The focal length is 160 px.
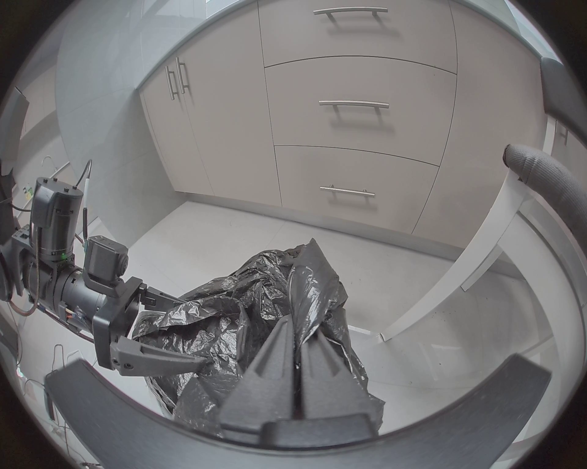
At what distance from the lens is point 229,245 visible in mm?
616

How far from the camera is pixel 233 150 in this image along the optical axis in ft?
1.640

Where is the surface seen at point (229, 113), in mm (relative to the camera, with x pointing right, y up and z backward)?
(-203, 384, -407)

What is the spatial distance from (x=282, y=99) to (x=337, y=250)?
50.0 cm

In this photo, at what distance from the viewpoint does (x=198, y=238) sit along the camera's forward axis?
25.98 inches

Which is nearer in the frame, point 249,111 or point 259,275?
point 259,275

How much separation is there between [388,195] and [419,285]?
12.04 inches

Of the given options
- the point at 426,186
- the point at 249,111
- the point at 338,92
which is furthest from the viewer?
the point at 249,111

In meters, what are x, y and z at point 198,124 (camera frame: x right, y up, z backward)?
(-0.361, 0.417, -0.471)

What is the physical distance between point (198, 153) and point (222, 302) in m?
0.675

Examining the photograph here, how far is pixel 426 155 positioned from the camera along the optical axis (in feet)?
0.915

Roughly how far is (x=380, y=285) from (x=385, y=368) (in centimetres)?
23.7

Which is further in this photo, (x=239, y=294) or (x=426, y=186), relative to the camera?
(x=426, y=186)

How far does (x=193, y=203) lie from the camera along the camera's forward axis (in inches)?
36.03

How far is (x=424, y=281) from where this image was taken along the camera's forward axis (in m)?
0.420

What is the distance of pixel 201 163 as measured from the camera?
0.603 m

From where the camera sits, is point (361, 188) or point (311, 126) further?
point (361, 188)

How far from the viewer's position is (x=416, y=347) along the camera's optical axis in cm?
28.6

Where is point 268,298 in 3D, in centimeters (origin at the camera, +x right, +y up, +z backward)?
(-2.3, -6.0, -14.2)

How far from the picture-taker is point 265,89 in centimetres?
32.4

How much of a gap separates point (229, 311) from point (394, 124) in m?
0.459

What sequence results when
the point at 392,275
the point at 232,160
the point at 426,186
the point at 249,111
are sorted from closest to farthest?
the point at 426,186
the point at 249,111
the point at 392,275
the point at 232,160

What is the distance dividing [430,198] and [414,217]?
0.073 metres
